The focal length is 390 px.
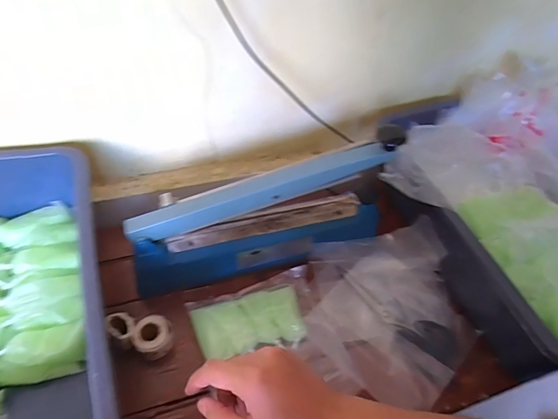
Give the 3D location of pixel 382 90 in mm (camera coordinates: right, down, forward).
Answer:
(198, -227, 739)

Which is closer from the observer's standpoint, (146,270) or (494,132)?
(146,270)

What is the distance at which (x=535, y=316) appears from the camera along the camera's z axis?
1.455ft

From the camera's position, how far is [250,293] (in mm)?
579

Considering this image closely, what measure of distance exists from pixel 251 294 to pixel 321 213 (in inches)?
6.62

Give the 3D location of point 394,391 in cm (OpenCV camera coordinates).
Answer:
(15.5, 24.4, 51.9)

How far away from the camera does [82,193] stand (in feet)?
1.687

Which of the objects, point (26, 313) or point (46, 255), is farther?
point (46, 255)

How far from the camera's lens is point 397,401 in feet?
1.686

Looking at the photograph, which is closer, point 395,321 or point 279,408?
point 279,408

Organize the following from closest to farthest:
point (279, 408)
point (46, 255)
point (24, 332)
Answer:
point (279, 408)
point (24, 332)
point (46, 255)

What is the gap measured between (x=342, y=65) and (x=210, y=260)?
402 mm

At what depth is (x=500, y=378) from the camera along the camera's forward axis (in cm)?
53.2

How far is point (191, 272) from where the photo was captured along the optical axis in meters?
0.573

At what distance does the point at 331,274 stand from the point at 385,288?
3.42 inches

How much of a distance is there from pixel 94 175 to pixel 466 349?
633mm

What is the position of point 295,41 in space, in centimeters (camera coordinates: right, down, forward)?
(2.5, -26.4, 61.1)

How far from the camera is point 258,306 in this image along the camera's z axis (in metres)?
0.560

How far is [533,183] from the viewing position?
632 mm

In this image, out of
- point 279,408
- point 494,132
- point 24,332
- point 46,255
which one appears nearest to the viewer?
point 279,408

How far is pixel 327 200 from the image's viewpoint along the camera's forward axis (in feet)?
2.108

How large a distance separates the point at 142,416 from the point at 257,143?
47.5 cm

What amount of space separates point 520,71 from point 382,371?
62.4 centimetres
